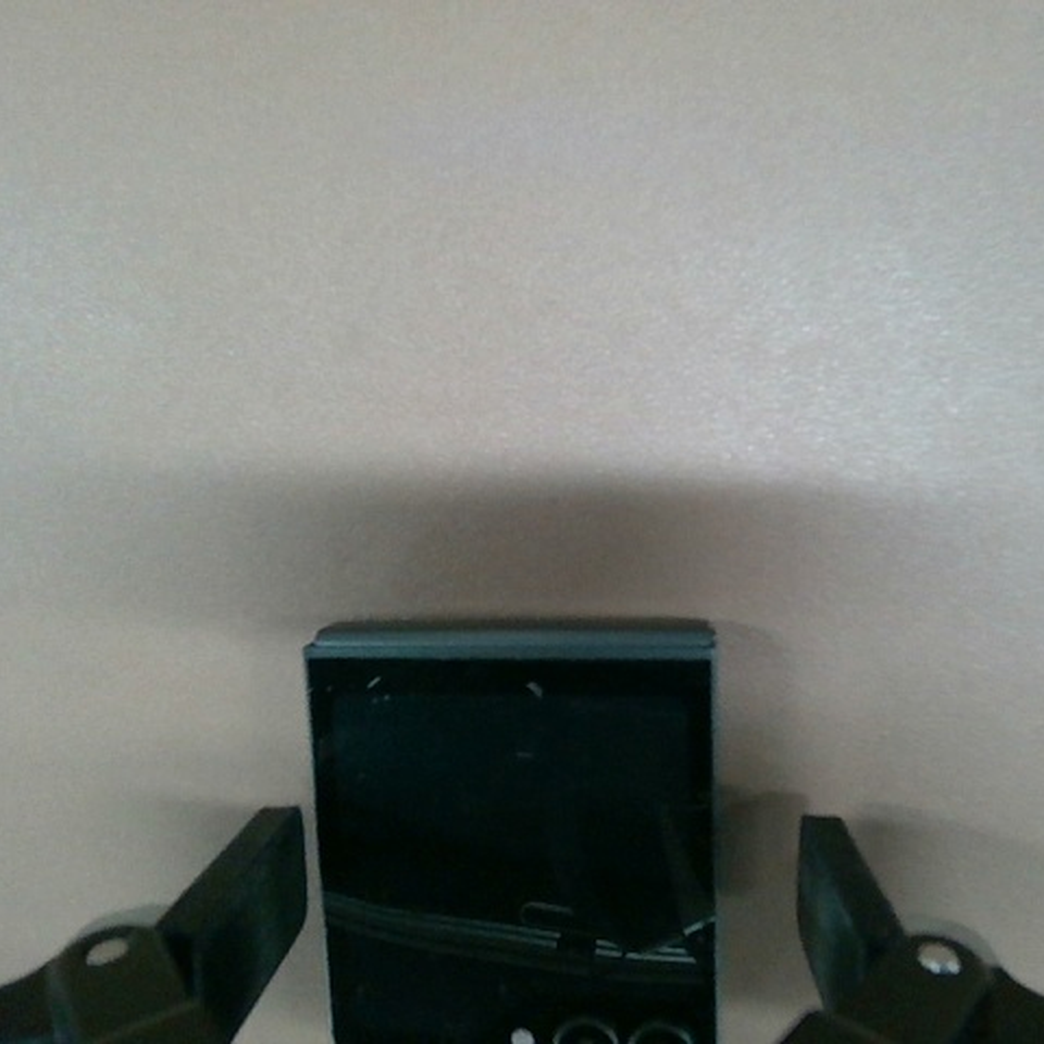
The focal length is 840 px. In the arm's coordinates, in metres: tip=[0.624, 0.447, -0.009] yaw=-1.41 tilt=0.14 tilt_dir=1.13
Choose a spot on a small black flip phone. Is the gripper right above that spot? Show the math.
Small black flip phone: pixel (512, 827)
Where the gripper would land: (559, 831)
Offset right in the picture: about -0.003 m
Offset up in the picture: about 0.010 m
Picture right, in the arm's axes = (cos(yaw), sin(yaw)) = (cos(-1.41), sin(-1.41)) = (0.160, -0.987)
Picture up, in the arm's axes = (-sin(yaw), cos(yaw)) = (0.987, 0.160)
Move = offset right * picture right + offset up * picture up = -0.003 * (0.160, -0.987) + 0.010 * (0.987, 0.160) = (0.009, 0.005) m
Goal = tip + move = (0.624, 0.447) + (0.009, 0.005) = (0.633, 0.452) m
Length of the move = sqrt(0.009^2 + 0.005^2) = 0.010 m
Lined up (within 0.02 m)? 0.010 < 0.02, so yes
